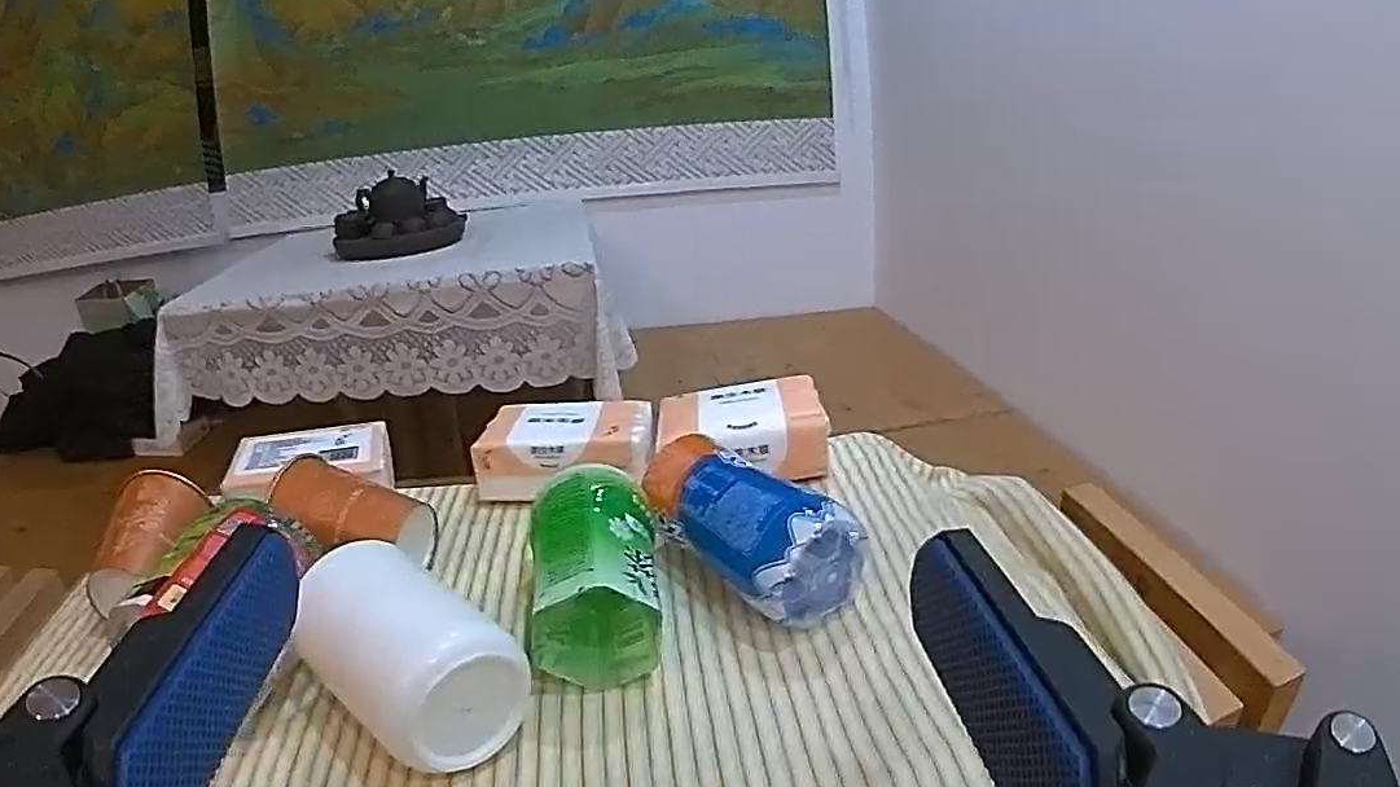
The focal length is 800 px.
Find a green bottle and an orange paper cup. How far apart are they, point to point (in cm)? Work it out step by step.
Green bottle: pixel (593, 629), depth ≈ 33.6 cm
Orange paper cup: pixel (341, 506), depth ≈ 42.2 cm
Gap in the image plane ≈ 14.5 cm
Depth gap = 42.2 - 33.6 = 8.6 cm
Total distance = sqrt(gap in the image plane^2 + depth gap^2) = sqrt(14.5^2 + 8.6^2) = 16.9 cm
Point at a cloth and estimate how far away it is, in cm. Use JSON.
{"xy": [507, 307], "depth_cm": 117.9}
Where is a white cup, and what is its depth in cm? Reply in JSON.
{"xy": [442, 687], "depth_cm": 27.6}
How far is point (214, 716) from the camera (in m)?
0.080
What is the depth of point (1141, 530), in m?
0.435
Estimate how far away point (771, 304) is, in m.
1.967
